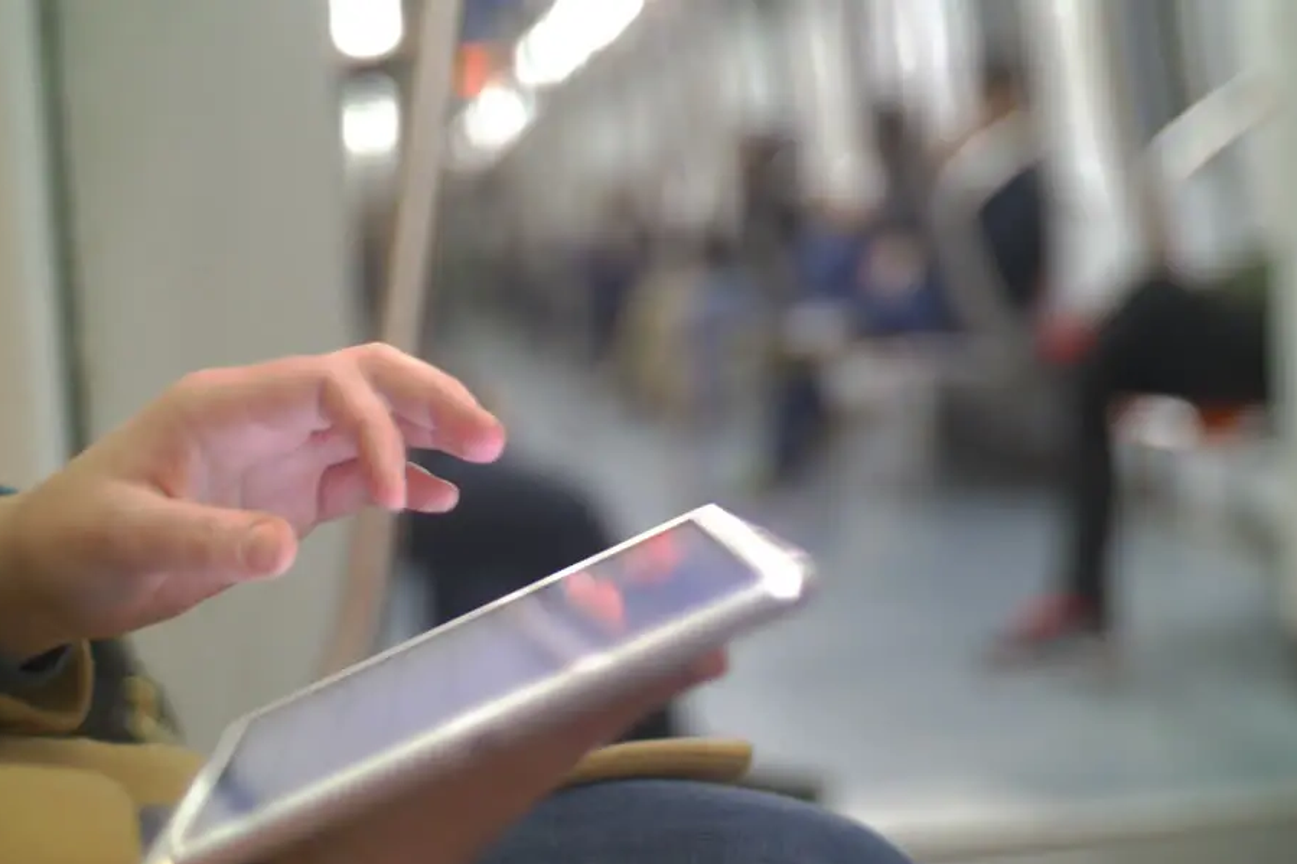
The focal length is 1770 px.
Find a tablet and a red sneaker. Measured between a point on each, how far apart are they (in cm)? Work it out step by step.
Tablet: at (472, 688), depth ~ 58.8 cm
Red sneaker: at (1051, 626), depth ~ 272.5 cm
Offset across the image ~ 65.5 cm
Depth offset = 272.5 - 58.8 = 213.7 cm
Distance = sqrt(offset across the image**2 + depth offset**2) = sqrt(65.5**2 + 213.7**2) = 223.5 cm
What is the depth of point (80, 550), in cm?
70.5
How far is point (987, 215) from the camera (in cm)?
357.8
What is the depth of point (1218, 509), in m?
3.55
